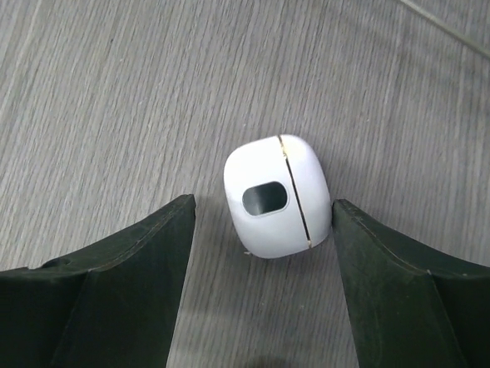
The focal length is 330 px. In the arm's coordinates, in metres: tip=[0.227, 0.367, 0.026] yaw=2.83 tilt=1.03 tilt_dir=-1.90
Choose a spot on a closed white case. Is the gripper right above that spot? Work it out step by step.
Closed white case: pixel (274, 197)
Where the gripper would land: (261, 207)
Error right in the picture ≈ 0.005 m
Error up in the picture ≈ 0.003 m
Picture right, in the arm's axes = (cos(yaw), sin(yaw)) = (cos(2.83), sin(2.83)) = (-0.952, 0.307)
Picture up, in the arm's axes = (-sin(yaw), cos(yaw)) = (-0.307, -0.952)
Move = error right · picture right + error up · picture up = 0.005 · (-0.952, 0.307) + 0.003 · (-0.307, -0.952) = (-0.006, -0.001) m
Goal = tip + move = (0.227, 0.367) + (-0.006, -0.001) = (0.221, 0.366) m
Length of the move = √((-0.006)² + (-0.001)²) = 0.006 m
Lined up (within 0.02 m)? 0.006 < 0.02, so yes
